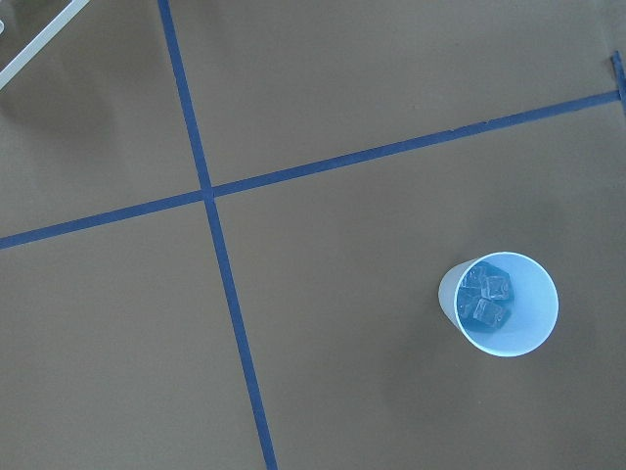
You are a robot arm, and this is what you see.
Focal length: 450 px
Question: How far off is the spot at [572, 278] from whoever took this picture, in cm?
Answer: 41.8

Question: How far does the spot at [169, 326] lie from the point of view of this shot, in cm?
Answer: 41.7

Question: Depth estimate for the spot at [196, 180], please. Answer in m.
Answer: 0.421

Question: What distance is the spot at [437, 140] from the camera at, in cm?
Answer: 42.2

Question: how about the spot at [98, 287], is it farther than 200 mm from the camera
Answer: Yes

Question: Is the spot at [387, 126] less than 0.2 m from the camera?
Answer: No

